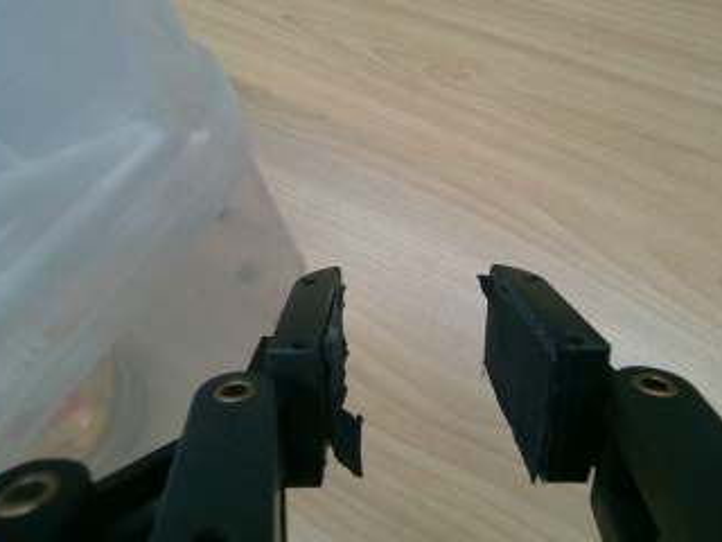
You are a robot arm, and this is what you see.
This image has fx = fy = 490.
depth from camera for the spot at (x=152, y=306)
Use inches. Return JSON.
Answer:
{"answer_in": 9.9}
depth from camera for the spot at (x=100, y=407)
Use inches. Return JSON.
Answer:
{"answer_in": 9.1}
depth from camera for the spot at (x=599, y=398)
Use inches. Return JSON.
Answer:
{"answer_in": 2.8}
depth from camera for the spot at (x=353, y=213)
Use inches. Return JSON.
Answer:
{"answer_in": 10.3}
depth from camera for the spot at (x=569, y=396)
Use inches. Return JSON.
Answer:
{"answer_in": 2.9}
